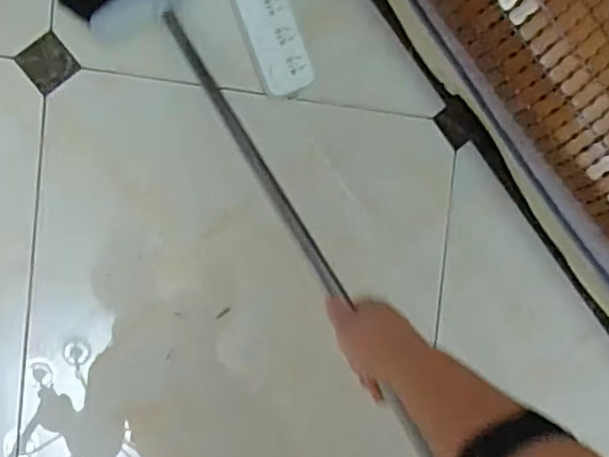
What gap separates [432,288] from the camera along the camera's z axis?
1.006m

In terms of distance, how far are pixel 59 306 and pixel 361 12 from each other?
593 mm

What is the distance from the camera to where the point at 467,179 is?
3.323 ft

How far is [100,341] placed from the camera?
871mm

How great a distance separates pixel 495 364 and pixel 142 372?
553 millimetres

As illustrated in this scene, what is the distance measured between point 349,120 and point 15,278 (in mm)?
520

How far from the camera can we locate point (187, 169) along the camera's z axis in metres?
0.897

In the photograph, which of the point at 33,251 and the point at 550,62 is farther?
the point at 33,251

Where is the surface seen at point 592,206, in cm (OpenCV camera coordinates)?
(30.2, -1.9, 72.7)

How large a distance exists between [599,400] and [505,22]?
0.710m

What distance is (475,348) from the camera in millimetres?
1043

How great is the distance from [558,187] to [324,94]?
0.353 m

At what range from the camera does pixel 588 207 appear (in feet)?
2.406

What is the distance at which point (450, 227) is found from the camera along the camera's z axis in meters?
1.016

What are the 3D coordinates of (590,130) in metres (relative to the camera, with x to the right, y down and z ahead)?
(0.282, -0.094, 0.692)

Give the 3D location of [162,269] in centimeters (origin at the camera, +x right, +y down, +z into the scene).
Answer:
(-20.3, 6.0, 89.9)

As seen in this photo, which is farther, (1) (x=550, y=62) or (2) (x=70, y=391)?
(2) (x=70, y=391)

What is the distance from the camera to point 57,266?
847 millimetres

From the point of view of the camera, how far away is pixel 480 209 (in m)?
1.020

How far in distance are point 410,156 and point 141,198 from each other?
0.402m
